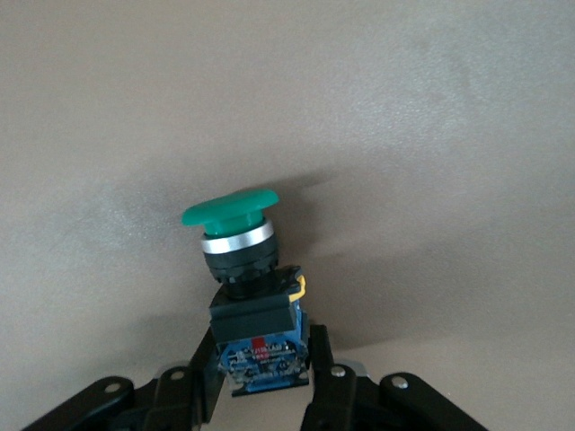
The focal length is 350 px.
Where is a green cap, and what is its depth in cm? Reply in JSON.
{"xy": [231, 210], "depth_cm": 12.4}
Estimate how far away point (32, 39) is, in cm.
15.6
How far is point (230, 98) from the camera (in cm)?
15.0
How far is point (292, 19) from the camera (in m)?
0.142
